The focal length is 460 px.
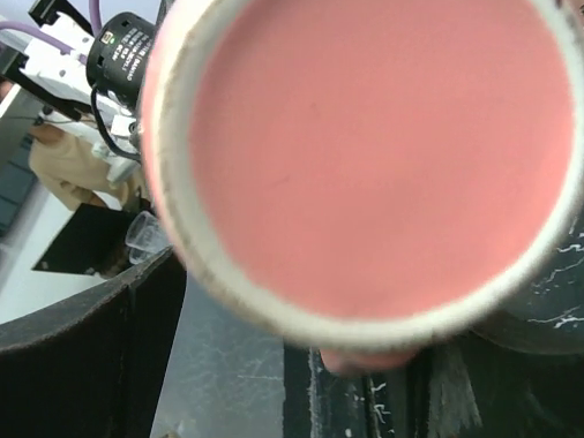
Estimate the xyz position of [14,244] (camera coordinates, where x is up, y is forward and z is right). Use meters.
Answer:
(-0.126, 2.240, -1.355)

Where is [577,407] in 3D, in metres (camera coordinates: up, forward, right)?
(-0.021, 0.050, 0.032)

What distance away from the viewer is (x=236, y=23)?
0.051 m

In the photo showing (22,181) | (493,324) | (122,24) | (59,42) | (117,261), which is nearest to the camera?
(493,324)

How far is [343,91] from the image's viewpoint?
2.15 inches

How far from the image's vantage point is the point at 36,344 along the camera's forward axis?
0.222ft

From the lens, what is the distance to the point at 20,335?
0.074 m

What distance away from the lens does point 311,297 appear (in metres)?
0.061

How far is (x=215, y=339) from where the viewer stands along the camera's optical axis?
73.5 cm

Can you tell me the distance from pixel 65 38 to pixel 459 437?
43.5 centimetres

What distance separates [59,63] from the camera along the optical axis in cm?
38.9

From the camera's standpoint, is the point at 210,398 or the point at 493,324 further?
the point at 210,398

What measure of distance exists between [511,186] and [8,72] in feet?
1.492

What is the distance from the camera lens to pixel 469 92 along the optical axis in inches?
2.16

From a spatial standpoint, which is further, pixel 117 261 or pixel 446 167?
pixel 117 261

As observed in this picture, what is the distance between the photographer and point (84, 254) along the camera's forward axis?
1517mm

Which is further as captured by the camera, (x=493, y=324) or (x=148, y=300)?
(x=148, y=300)

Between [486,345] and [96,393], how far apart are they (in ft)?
0.219

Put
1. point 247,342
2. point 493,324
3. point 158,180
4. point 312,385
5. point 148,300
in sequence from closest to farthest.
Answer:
1. point 158,180
2. point 493,324
3. point 148,300
4. point 312,385
5. point 247,342

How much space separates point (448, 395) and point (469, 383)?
1.1 cm

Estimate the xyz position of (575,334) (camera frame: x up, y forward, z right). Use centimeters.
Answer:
(-9.1, 35.0, 22.2)
